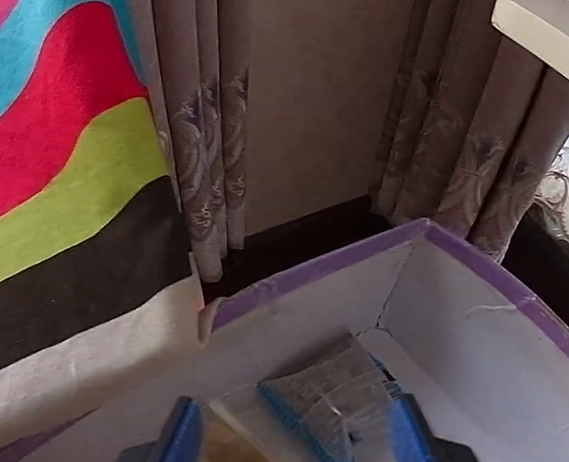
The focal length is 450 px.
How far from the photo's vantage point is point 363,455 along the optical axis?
25.0cm

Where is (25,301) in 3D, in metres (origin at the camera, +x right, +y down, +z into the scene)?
(-0.112, 0.027, 0.170)

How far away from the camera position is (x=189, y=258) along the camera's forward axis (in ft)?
0.606

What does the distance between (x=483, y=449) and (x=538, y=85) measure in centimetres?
47.6

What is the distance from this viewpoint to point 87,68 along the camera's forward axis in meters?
0.197

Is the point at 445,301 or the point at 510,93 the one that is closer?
the point at 445,301

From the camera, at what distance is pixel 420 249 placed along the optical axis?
10.30 inches

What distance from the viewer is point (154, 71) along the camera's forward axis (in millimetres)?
488

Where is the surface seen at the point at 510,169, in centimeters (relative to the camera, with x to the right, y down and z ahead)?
(33.3, -10.1, 61.0)

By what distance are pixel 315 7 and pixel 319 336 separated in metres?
0.497

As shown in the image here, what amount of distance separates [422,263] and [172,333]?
0.538ft

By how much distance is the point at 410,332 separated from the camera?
0.307 meters

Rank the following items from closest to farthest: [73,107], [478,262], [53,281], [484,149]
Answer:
1. [53,281]
2. [73,107]
3. [478,262]
4. [484,149]

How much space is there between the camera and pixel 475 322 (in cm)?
25.6

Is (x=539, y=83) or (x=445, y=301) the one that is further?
(x=539, y=83)

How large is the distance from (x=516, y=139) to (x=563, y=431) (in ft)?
1.558

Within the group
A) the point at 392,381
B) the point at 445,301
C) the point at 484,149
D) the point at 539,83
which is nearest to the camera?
the point at 445,301

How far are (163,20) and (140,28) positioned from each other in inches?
1.23

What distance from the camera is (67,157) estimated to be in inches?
7.97

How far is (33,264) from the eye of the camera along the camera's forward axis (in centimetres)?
18.2

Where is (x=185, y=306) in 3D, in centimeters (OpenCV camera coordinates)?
(-3.9, 2.9, 17.3)

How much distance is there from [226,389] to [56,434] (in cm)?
11.2

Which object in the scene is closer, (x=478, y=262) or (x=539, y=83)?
(x=478, y=262)
